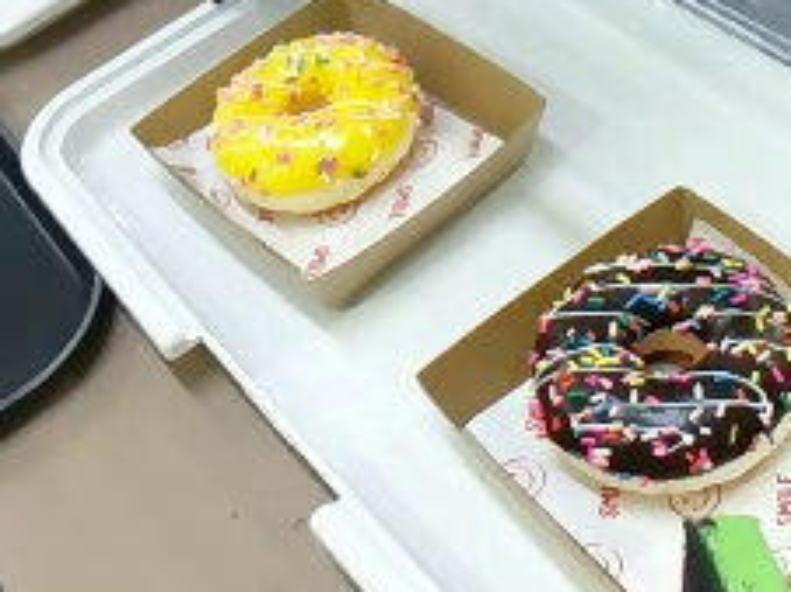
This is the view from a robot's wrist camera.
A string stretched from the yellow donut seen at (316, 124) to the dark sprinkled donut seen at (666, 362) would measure 19 cm.
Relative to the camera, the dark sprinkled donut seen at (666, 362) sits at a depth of 42 cm.
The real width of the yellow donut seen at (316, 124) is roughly 9 cm.
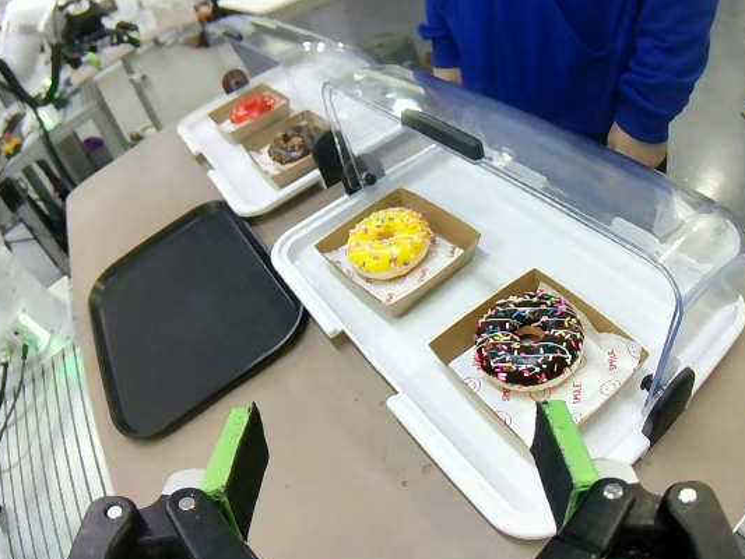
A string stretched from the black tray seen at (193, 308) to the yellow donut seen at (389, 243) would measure 27 cm.
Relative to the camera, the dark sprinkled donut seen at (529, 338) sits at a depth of 42 cm.
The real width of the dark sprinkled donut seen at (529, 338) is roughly 9 cm.
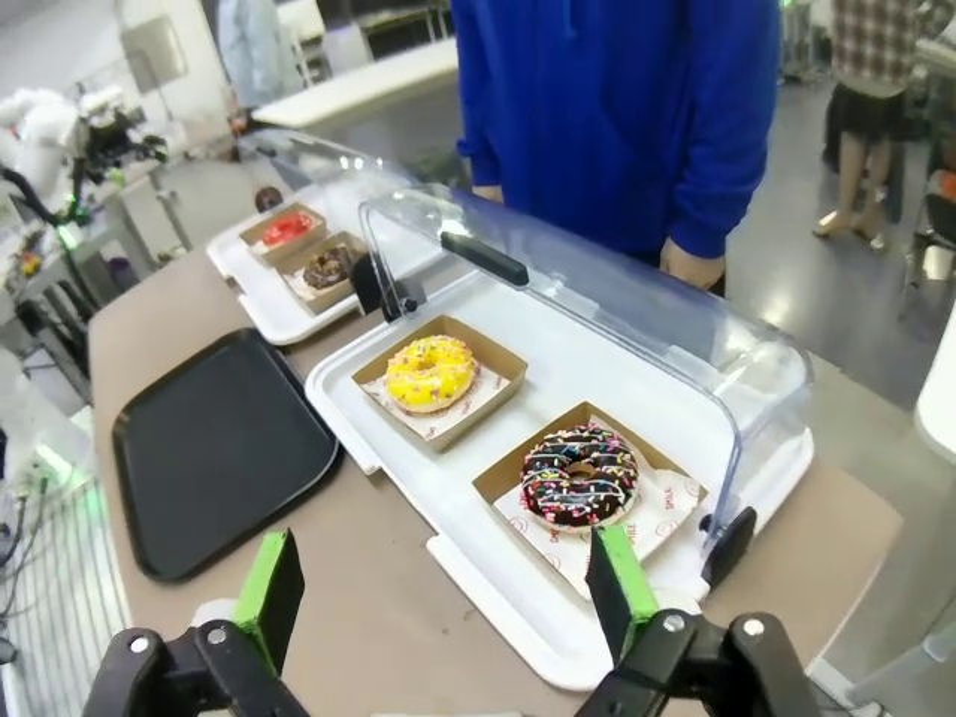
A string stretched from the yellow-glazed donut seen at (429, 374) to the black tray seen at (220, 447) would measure 27 cm.
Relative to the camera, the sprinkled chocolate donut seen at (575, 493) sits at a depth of 40 cm.
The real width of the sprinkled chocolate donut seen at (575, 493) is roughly 9 cm.
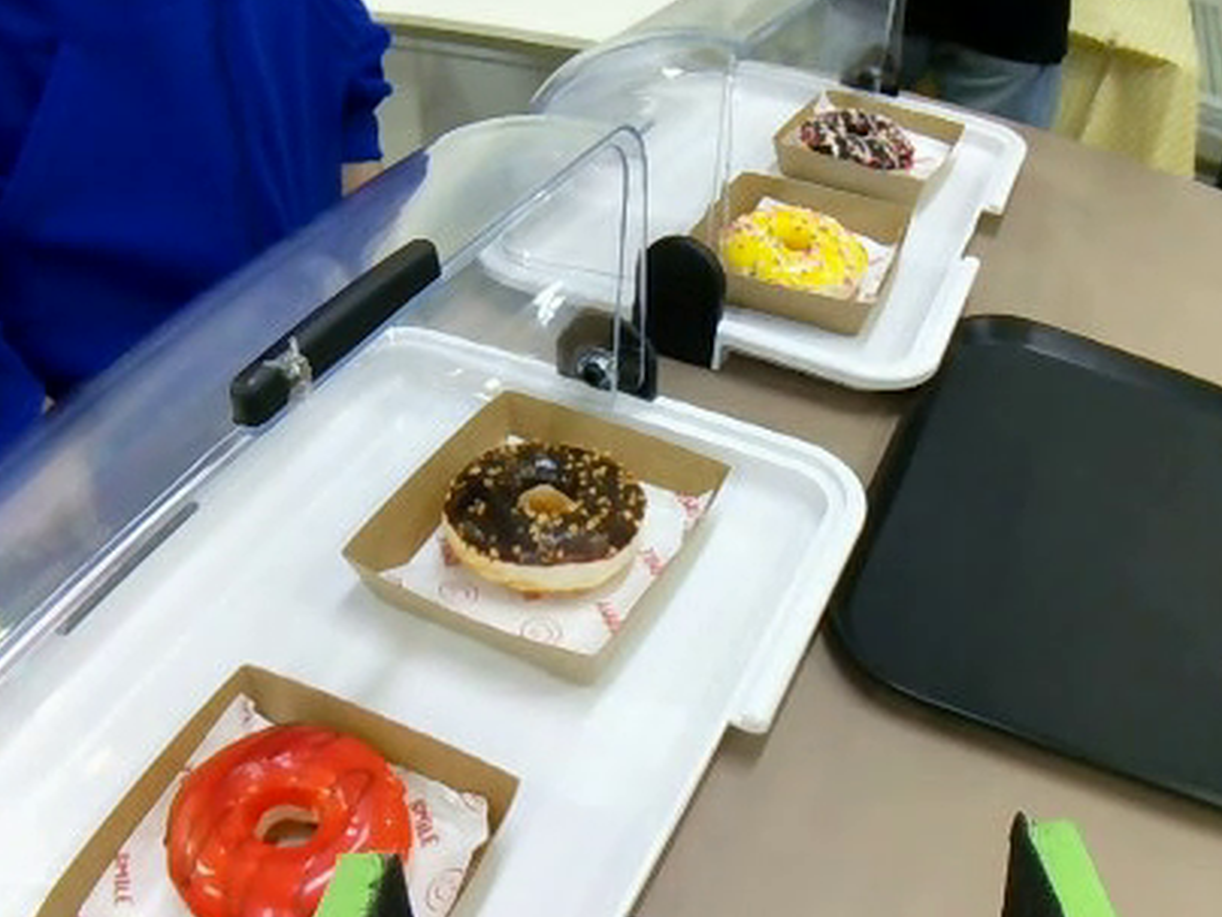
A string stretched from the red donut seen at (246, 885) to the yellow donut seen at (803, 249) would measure 51 cm.
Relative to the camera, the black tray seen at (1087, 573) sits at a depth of 53 cm.
